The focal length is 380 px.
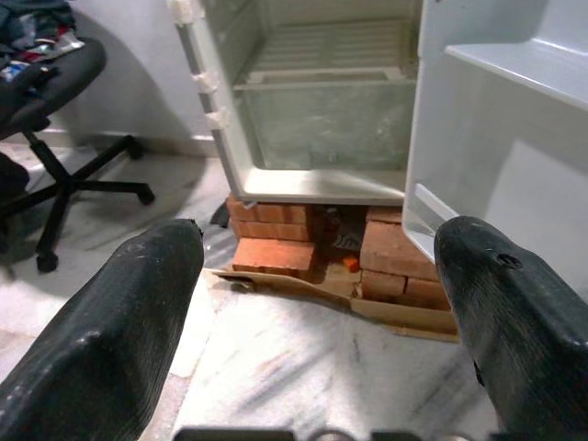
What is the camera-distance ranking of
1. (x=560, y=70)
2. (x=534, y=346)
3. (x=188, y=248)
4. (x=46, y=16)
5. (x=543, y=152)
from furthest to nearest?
(x=46, y=16) > (x=543, y=152) > (x=560, y=70) > (x=188, y=248) > (x=534, y=346)

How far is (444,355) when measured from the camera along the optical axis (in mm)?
792

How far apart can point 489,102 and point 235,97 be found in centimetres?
51.6

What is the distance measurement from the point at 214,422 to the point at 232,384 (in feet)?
0.27

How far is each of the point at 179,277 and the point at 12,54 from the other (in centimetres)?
117.3

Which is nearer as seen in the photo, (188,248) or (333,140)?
(188,248)

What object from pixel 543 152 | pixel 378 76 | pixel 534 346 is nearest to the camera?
pixel 534 346

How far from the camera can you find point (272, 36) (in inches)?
34.05

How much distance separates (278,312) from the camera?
910 millimetres

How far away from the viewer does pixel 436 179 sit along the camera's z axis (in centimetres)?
56.6

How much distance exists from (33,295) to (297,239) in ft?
2.58

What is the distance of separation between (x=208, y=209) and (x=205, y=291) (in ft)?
1.05

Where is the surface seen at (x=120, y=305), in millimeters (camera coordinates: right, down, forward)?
(-30, 14, 62)

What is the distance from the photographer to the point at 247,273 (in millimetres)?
927

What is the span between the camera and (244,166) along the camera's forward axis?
34.39 inches

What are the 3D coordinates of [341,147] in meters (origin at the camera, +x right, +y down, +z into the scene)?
(0.096, -0.168, 0.845)

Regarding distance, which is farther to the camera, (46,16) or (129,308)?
(46,16)

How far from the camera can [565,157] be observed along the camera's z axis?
402 millimetres

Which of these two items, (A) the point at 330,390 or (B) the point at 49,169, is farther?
(B) the point at 49,169

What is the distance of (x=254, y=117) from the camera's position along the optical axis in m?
0.82

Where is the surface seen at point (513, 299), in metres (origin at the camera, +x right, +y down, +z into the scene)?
(0.039, 0.014, 0.067)

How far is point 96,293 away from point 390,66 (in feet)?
2.36

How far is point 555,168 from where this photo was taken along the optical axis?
0.42m
